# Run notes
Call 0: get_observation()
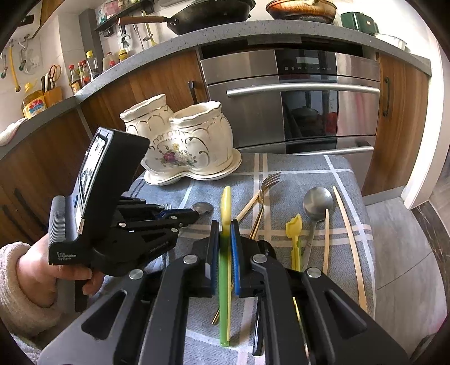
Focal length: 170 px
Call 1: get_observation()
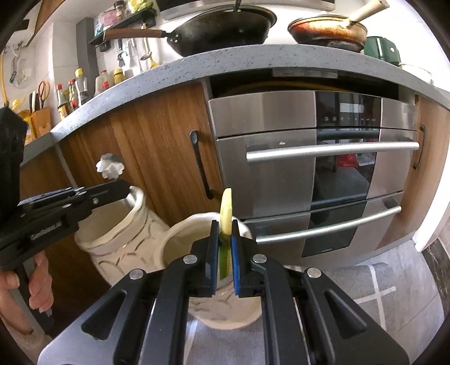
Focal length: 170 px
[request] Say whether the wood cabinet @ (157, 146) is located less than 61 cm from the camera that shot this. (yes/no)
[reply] Yes
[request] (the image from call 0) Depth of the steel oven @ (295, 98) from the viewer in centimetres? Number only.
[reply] 42.2
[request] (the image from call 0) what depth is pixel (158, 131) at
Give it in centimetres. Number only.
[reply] 23.7
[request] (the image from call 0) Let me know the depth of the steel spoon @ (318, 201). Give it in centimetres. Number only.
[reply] 19.0
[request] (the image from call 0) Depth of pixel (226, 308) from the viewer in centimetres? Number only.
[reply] 10.2
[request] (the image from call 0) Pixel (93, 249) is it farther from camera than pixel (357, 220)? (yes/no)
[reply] No
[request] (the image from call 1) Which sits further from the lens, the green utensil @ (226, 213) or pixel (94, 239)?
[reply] pixel (94, 239)
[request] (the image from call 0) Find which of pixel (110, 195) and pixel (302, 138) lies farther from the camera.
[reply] pixel (302, 138)
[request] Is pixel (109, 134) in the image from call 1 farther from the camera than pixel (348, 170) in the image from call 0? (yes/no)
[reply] Yes
